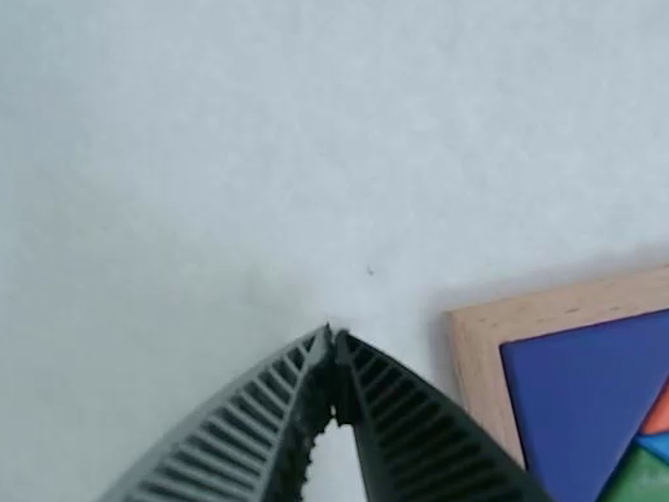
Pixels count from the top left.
The surface at (427, 117): more than 8 centimeters from the lens or not?
Answer: Yep.
Where along the depth axis is the tray located at (573, 308), counting from the camera, in centimetres?
Answer: 13.5
How far away does the surface at (603, 252) sit from the point where this was shot, in centimetres?
Answer: 13.9
What's the camera's distance to the surface at (244, 340), in centimetres?
Answer: 14.8
Could you estimate how far the surface at (489, 136) is from the camera, in centimetres?
Answer: 14.4
How far does the camera sit from the surface at (436, 328), in centimetres?
Answer: 14.3
